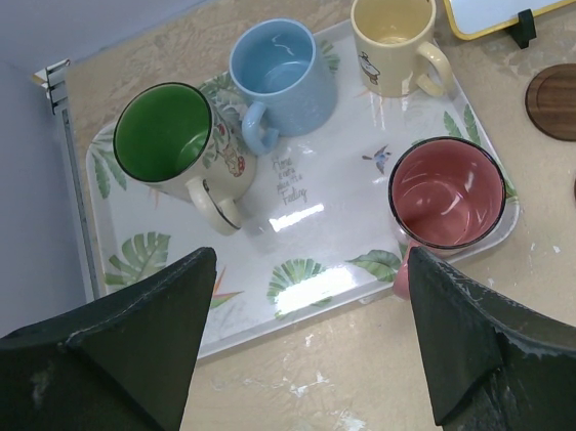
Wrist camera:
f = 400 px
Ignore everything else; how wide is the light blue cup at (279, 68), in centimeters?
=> 8.5
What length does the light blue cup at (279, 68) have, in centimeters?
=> 12.3
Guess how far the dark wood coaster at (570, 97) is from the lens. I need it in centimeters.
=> 41.9
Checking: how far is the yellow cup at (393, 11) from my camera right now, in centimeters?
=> 41.7
